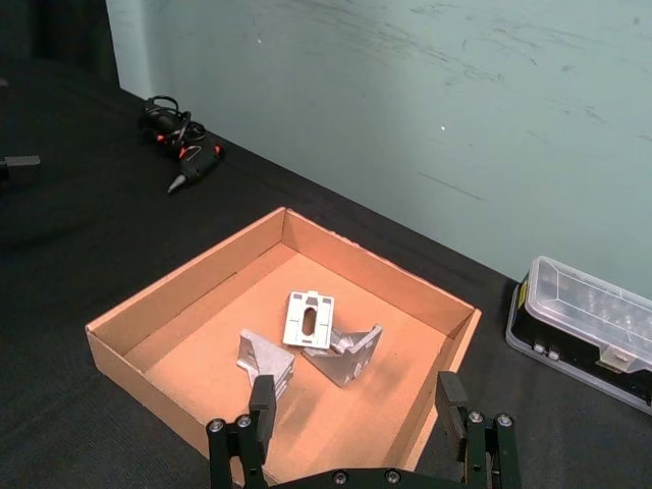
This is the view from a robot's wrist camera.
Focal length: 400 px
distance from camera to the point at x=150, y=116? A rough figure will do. 48 centimetres
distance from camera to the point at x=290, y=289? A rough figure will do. 35 centimetres
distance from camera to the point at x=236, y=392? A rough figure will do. 27 centimetres
